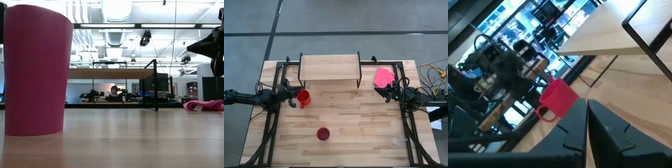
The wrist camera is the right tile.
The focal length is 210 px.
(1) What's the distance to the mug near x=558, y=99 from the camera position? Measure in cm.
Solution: About 53.8 centimeters
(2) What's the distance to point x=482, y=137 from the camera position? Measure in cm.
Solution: About 72.7 centimeters
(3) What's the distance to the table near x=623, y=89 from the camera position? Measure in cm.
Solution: About 47.0 centimeters
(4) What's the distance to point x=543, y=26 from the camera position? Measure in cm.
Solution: About 424.9 centimeters
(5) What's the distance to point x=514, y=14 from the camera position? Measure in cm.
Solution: About 429.0 centimeters
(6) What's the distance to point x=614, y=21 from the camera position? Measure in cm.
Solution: About 33.7 centimeters
